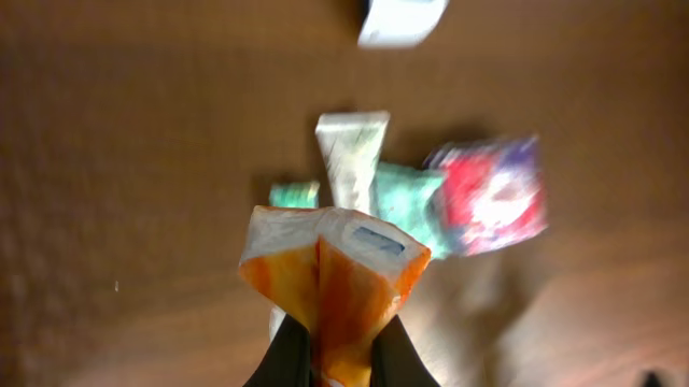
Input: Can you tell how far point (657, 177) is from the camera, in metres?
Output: 0.616
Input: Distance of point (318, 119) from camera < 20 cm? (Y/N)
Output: N
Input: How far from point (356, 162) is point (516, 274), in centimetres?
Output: 31.7
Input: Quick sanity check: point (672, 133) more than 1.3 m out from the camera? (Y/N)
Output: N
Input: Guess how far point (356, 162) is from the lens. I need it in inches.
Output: 14.8
